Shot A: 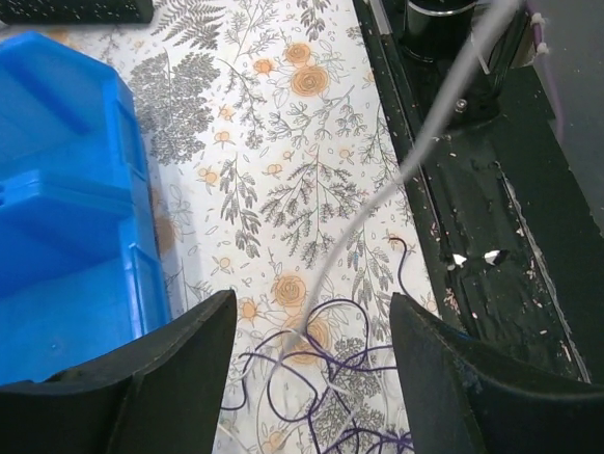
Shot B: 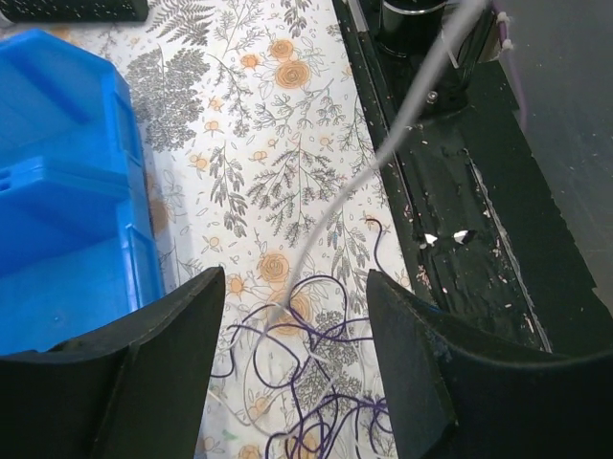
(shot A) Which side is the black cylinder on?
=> Right
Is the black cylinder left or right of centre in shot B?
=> Right
